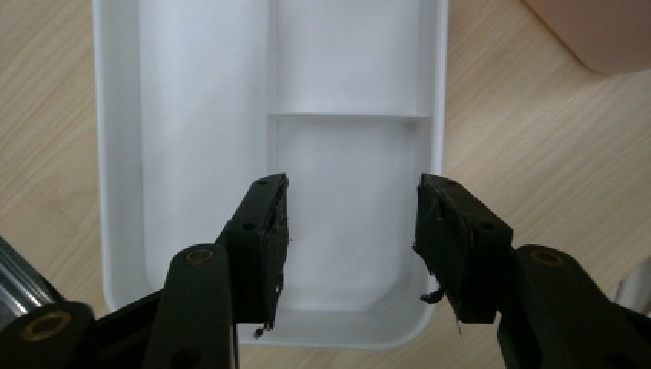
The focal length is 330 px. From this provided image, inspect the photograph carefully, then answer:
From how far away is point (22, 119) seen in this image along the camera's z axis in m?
0.184

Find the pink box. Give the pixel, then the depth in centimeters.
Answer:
(591, 36), 15.0 centimeters

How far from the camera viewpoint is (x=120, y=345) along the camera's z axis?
63 mm

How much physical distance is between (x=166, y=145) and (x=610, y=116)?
0.769 ft

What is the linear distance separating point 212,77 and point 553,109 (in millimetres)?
180

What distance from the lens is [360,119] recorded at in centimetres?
17.2

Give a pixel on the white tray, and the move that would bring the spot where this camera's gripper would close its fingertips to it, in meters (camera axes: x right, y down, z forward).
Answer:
(192, 116), offset (-0.081, -0.043, 0.066)

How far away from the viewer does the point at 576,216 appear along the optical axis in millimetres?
175

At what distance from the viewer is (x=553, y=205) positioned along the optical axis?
0.175m

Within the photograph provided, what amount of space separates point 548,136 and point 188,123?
0.191 meters

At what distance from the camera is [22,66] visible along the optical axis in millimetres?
182

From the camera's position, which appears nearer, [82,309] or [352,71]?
[82,309]

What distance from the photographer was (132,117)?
0.570 feet

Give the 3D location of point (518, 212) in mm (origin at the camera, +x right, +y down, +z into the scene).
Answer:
(104, 16, 176)

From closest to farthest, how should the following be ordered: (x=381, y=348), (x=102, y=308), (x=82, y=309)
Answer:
(x=82, y=309) → (x=381, y=348) → (x=102, y=308)

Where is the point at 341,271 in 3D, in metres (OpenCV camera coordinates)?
(0.010, 0.048, 0.182)

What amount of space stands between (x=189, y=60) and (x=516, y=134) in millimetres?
177

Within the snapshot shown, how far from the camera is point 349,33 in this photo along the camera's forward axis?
172mm

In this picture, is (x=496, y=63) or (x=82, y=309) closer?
(x=82, y=309)
